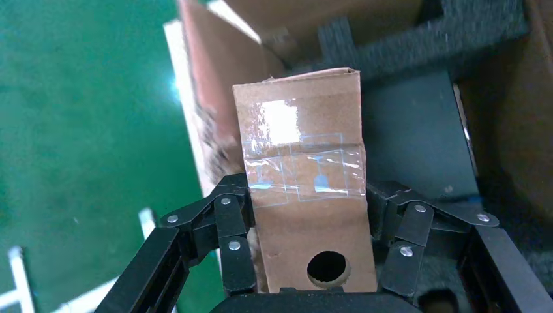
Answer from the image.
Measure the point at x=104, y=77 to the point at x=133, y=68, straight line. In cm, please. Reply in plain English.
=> It's about 6.4 centimetres.
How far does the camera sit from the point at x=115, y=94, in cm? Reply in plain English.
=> Maybe 47.0 centimetres.
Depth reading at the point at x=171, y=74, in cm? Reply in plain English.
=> That's 43.4 centimetres.
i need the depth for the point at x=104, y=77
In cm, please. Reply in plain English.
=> Maybe 47.4 centimetres.
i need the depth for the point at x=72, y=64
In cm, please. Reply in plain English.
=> Depth: 49.1 centimetres.
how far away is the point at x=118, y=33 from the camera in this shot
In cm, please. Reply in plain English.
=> Estimated at 45.5 centimetres.
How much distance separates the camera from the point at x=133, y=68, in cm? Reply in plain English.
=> The point at x=133, y=68 sits about 45.4 centimetres away.
